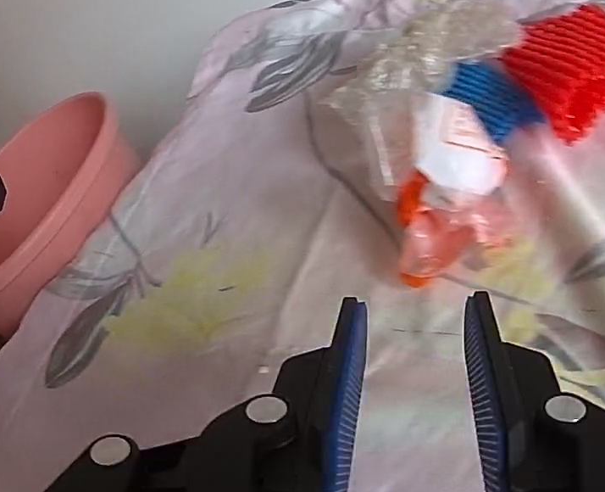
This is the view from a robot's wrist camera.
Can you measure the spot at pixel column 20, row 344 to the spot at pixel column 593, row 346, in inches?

approx 12.2 in

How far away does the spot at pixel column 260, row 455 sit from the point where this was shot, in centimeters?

The spot at pixel column 260, row 455 sits about 7.6 cm away.

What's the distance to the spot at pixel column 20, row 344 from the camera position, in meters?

It's roughly 0.293 m from the lens.

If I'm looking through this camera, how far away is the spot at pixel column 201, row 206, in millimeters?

Roughly 311 mm.

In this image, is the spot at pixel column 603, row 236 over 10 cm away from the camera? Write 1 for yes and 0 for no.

1

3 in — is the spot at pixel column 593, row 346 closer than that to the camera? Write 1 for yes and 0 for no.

0

